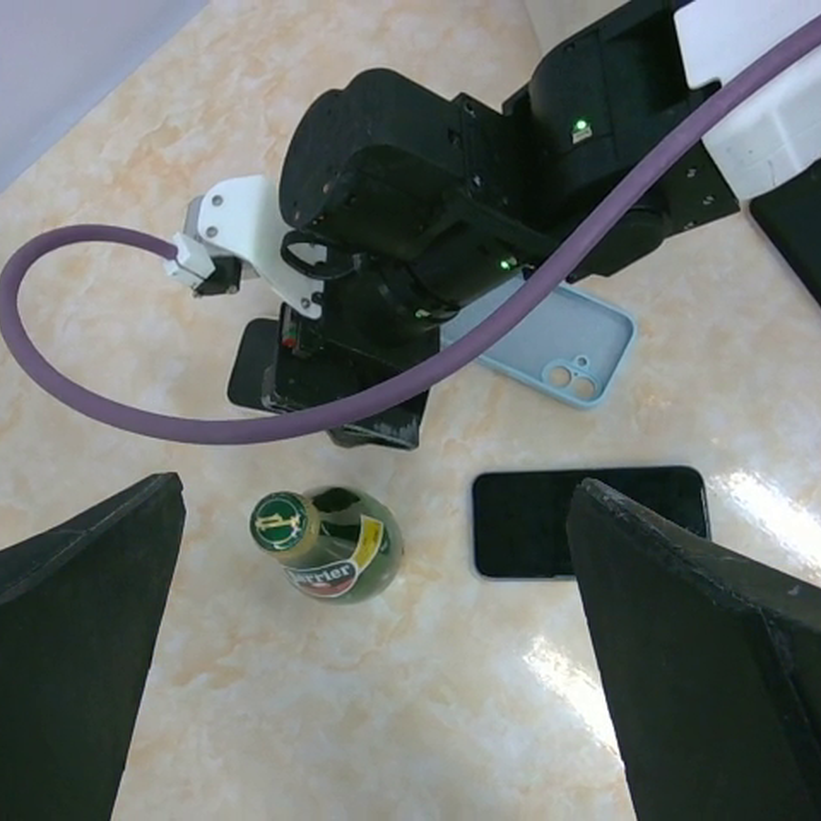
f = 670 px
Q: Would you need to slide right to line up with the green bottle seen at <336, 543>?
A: No
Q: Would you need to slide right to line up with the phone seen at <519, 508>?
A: Yes
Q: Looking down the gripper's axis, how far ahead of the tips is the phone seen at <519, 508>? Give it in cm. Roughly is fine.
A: 15 cm
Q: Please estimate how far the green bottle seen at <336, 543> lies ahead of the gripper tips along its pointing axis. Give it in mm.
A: 75 mm
